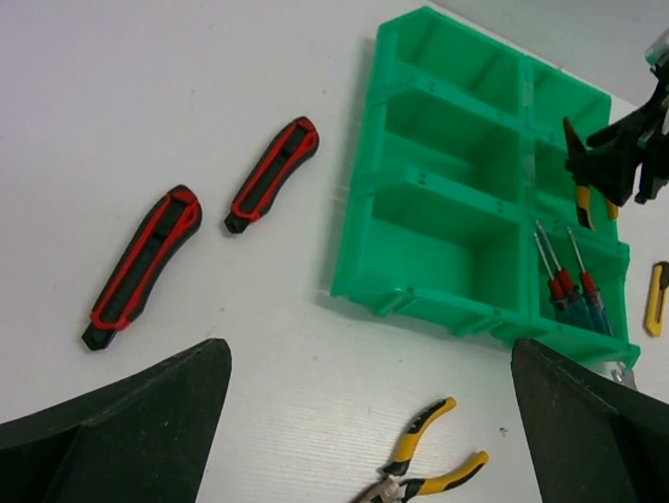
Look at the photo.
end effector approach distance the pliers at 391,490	45 mm
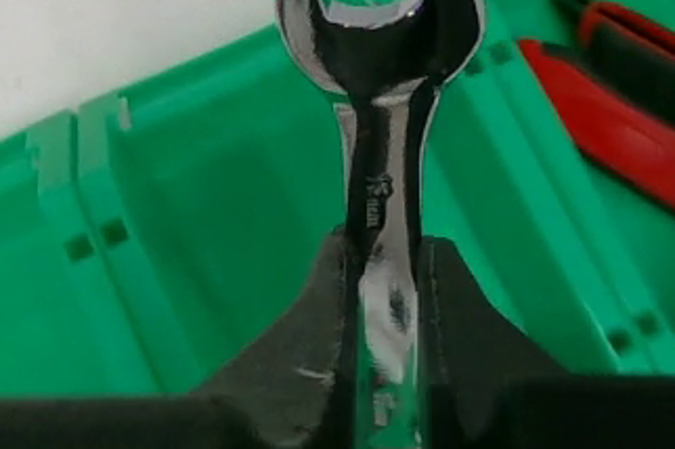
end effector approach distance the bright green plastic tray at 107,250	41 mm
